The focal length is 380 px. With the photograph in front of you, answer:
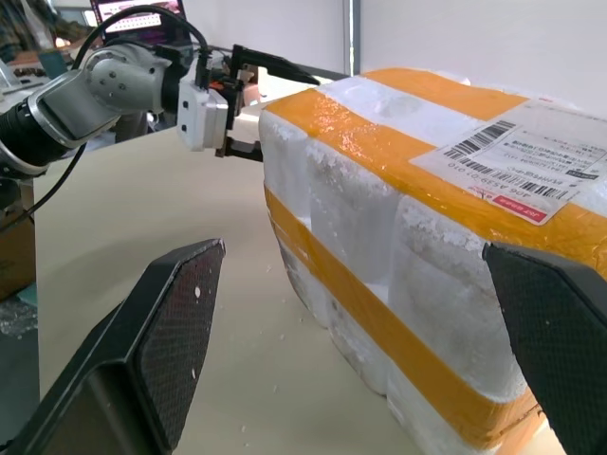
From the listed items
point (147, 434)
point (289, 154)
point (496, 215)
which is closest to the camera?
point (147, 434)

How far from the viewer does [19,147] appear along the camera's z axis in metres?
0.359

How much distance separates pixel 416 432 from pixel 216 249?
22.1 centimetres

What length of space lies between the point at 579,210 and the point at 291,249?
8.48 inches

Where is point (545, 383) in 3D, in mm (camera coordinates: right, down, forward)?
(51, 32, 76)

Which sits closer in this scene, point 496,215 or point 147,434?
point 147,434

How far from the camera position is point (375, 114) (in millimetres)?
225

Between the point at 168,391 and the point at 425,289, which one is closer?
the point at 168,391

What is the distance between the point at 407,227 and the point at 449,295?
0.105ft

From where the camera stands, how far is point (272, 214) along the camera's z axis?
0.314 m

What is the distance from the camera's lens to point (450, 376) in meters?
0.169

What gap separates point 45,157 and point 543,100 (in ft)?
1.404

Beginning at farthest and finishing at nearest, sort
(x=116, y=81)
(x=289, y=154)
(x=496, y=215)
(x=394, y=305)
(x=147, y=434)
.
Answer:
1. (x=116, y=81)
2. (x=289, y=154)
3. (x=394, y=305)
4. (x=496, y=215)
5. (x=147, y=434)

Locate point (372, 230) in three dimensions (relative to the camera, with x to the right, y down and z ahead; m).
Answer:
(0.036, 0.002, 0.187)

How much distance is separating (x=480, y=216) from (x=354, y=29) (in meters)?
0.966

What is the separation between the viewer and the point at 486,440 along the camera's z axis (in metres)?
0.176

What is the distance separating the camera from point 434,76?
26.3cm

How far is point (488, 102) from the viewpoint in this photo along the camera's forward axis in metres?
0.215

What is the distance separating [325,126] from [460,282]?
4.86 inches

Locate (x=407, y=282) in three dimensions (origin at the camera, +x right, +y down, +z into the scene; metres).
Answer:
(0.049, 0.026, 0.171)

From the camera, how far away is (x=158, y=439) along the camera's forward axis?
65 mm

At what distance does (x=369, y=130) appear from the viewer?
0.209m

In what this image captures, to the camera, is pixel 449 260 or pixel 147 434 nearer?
pixel 147 434
